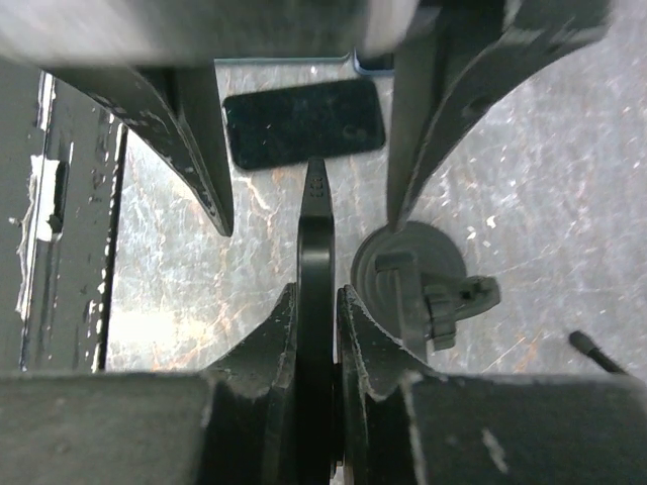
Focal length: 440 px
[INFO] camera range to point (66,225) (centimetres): 38.0
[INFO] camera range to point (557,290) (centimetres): 44.3
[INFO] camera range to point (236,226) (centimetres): 40.0
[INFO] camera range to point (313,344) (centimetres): 8.9
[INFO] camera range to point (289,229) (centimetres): 40.7
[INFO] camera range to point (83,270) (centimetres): 38.1
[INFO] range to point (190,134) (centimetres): 12.8
